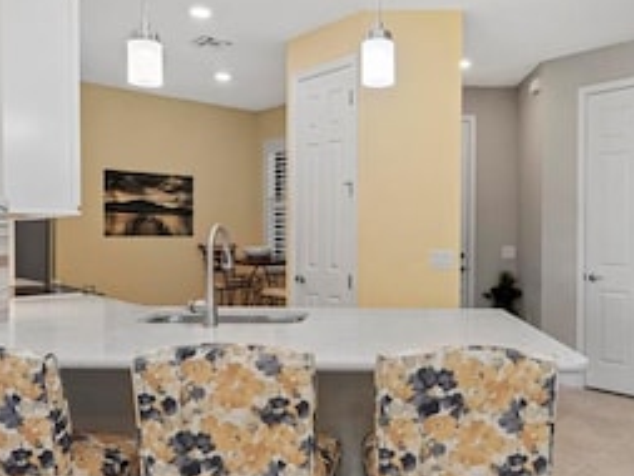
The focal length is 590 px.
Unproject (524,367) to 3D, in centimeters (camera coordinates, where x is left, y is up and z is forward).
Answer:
(-48, -29, 132)

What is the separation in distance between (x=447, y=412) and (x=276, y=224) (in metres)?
5.68

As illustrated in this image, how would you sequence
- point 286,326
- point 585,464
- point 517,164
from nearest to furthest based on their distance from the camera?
point 286,326 < point 585,464 < point 517,164

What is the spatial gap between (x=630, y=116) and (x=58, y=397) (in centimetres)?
434

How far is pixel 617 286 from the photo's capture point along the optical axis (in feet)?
14.6

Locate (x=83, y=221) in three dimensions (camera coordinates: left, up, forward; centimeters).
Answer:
(222, 16, 595)

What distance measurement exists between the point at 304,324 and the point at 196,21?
267 cm

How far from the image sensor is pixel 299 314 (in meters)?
2.52

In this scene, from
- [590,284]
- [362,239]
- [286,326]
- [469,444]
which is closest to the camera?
[469,444]

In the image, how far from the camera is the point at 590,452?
338 centimetres

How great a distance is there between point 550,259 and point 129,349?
3987mm

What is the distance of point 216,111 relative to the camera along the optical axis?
6786 mm

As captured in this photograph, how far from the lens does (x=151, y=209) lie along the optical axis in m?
6.39

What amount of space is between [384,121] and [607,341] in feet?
8.34

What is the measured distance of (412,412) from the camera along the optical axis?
136 centimetres

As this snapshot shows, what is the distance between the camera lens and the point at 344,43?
12.9ft

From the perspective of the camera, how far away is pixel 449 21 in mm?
3677

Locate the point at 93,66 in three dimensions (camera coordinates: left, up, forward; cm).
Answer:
(191, 150, 533)

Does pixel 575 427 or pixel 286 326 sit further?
pixel 575 427

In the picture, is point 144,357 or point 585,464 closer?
point 144,357

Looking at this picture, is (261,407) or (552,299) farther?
(552,299)

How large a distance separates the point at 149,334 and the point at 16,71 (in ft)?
3.84

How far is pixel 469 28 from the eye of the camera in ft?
13.2
